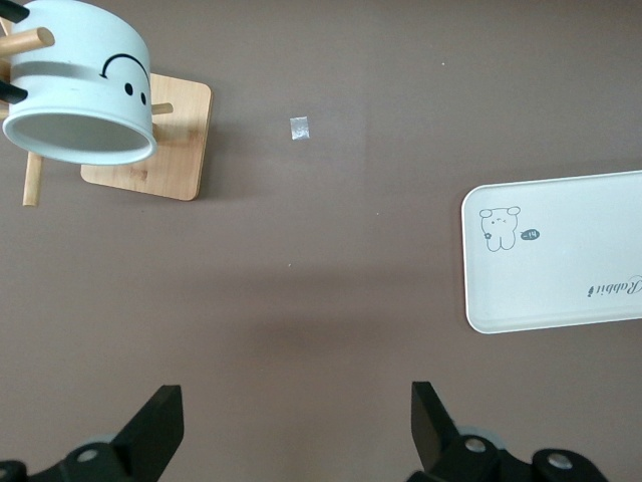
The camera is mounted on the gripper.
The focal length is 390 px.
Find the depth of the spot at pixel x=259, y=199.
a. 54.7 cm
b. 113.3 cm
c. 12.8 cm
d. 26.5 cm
a
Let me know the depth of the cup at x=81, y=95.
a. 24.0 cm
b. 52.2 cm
a
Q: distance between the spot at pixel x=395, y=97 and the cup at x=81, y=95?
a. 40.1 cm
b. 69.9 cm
a
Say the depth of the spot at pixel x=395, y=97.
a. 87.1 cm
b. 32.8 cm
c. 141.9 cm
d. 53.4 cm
d
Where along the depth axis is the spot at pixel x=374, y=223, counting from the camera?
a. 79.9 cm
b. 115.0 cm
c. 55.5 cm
c
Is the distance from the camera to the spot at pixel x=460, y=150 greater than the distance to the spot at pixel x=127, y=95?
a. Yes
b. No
a
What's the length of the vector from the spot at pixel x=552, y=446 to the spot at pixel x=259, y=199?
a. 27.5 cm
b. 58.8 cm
b
